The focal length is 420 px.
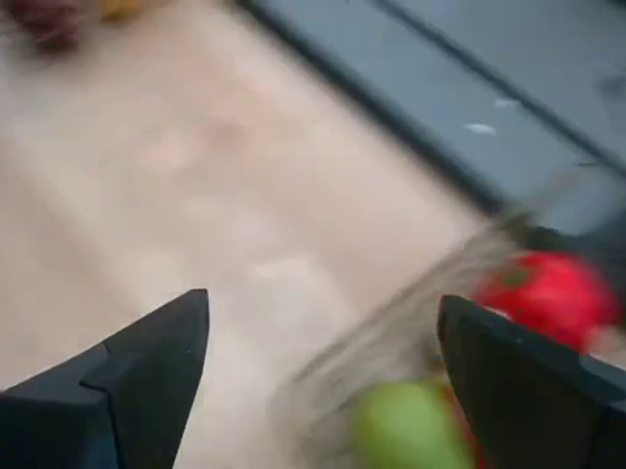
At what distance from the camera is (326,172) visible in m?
0.428

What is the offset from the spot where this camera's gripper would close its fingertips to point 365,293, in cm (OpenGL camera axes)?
(4.2, -3.4, -27.0)

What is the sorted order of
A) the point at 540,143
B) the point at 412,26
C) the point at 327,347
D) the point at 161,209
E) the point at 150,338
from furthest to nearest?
1. the point at 412,26
2. the point at 540,143
3. the point at 161,209
4. the point at 327,347
5. the point at 150,338

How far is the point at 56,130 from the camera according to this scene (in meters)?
0.420

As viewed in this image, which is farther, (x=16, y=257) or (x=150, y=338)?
(x=16, y=257)

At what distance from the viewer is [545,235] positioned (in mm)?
398

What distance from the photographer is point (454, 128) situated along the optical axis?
46.1 cm

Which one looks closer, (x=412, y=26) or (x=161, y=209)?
(x=161, y=209)

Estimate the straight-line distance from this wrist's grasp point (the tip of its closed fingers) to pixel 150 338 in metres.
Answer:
0.049

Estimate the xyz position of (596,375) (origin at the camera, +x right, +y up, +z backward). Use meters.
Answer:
(0.044, -0.022, -0.068)

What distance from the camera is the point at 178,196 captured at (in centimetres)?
40.2

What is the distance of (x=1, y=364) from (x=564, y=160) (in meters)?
0.558

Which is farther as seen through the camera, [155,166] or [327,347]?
[155,166]

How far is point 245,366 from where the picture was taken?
0.344m

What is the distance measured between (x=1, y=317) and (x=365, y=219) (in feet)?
1.090

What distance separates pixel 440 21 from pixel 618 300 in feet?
1.281

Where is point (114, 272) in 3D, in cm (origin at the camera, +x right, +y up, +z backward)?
(-17.7, -3.4, -36.4)

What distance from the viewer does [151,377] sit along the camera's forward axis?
0.226 ft

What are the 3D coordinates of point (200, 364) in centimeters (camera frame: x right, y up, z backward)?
(-2.6, -3.0, -9.6)

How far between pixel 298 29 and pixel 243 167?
19.1cm

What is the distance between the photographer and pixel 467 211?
1.388ft

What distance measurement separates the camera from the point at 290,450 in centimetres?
32.2

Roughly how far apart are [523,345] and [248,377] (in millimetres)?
294

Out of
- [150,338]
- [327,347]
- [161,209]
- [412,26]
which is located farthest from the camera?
[412,26]

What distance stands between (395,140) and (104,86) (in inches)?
12.67

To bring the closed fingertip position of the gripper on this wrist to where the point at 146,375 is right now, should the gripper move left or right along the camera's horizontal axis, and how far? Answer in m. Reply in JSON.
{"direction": "left", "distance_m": 0.031}

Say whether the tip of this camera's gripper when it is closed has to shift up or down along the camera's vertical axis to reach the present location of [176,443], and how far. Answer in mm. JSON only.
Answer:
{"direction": "down", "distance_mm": 24}
